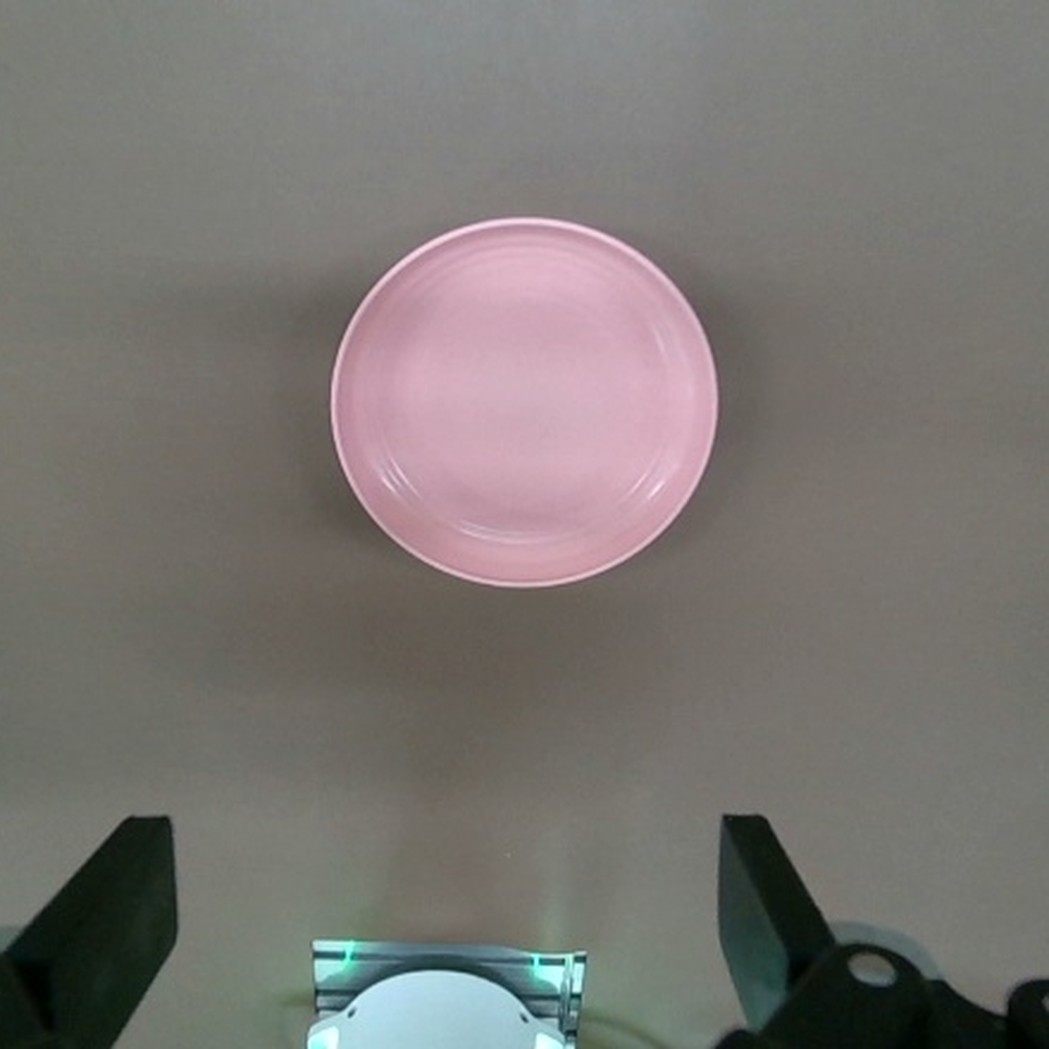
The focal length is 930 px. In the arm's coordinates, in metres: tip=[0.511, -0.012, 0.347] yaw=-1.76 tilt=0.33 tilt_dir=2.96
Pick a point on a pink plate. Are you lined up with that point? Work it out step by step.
Pink plate: at (525, 404)
Where the gripper would land: (484, 339)
Gap right in the picture ≈ 0.021 m
Gap up in the picture ≈ -0.036 m
Picture right, in the arm's axes = (cos(yaw), sin(yaw)) = (cos(-1.76), sin(-1.76)) = (-0.188, -0.982)
Picture up, in the arm's axes = (-sin(yaw), cos(yaw)) = (0.982, -0.188)
Move = gap right × picture right + gap up × picture up = 0.021 × (-0.188, -0.982) + (-0.036) × (0.982, -0.188) = (-0.039, -0.014) m
Target = tip + move = (0.511, -0.012) + (-0.039, -0.014) = (0.472, -0.026) m
Length of the move = √((-0.039)² + (-0.014)²) = 0.041 m
Lined up (within 0.02 m)? 0.041 ≥ 0.02, so no
